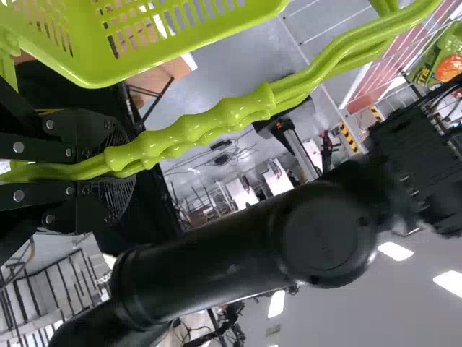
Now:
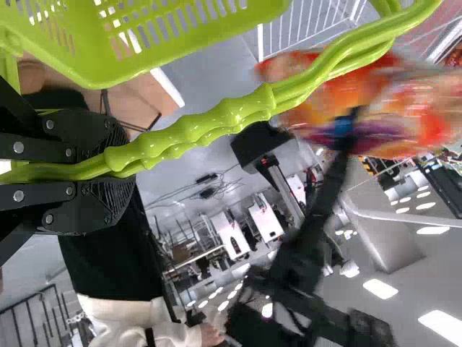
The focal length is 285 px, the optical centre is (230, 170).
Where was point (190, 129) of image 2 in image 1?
moved
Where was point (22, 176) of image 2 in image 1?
on the gripper
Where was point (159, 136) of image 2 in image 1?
moved
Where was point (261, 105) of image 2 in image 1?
moved
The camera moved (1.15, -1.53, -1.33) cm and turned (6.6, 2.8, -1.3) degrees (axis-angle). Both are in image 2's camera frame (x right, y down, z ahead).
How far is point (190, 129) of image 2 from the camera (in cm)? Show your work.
Same point in image 1: it moved, so can't triangulate
Depth by eye ≈ 14.4 cm
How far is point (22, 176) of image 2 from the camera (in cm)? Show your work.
Same point in image 1: it moves with the camera, so can't triangulate
Depth by eye ≈ 13.3 cm
